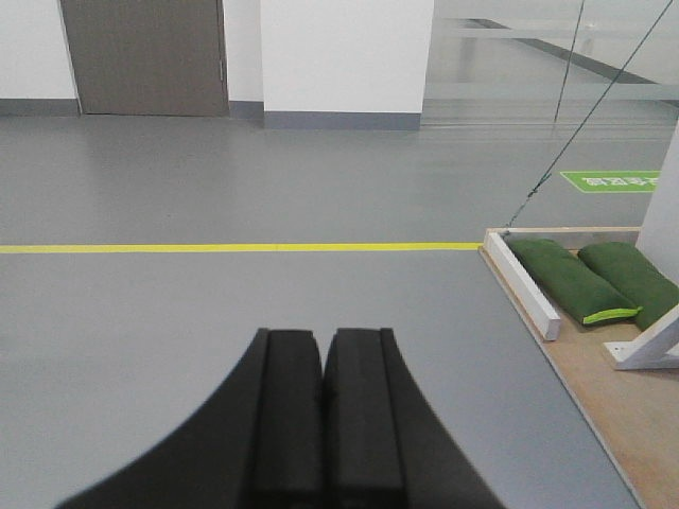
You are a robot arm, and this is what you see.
lens-to-surface at 23,259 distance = 1.80 meters
estimated depth of the surface at 47,488 = 1.05 meters
proximity winner the surface at 129,221 vs the surface at 325,123 = the surface at 129,221
the surface at 266,304 z distance from camera = 1.60 meters
